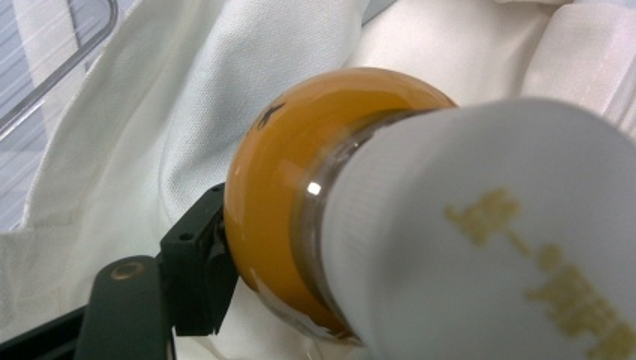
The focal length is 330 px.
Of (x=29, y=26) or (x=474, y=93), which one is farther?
(x=474, y=93)

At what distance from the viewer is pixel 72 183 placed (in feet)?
0.37

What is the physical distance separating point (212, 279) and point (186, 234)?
0.043ft

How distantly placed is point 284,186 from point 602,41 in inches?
7.30

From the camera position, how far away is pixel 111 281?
0.230ft

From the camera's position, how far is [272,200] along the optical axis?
0.07 metres

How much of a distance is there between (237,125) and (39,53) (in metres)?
0.12

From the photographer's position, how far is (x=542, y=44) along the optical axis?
17.8cm

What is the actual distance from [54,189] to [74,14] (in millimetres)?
110

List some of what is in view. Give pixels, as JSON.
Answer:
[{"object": "little bottle", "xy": [419, 218]}]

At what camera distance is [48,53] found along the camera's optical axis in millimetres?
162

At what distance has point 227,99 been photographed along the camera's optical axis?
12.2 centimetres

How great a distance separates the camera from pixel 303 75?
138 mm

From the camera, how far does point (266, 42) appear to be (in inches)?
4.85

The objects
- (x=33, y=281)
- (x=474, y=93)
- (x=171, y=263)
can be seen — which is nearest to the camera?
(x=171, y=263)

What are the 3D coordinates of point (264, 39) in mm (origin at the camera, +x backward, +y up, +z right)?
(-122, 53, -20)

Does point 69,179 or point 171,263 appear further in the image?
point 69,179

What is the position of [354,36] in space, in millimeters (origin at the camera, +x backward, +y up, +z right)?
(-148, 65, 17)
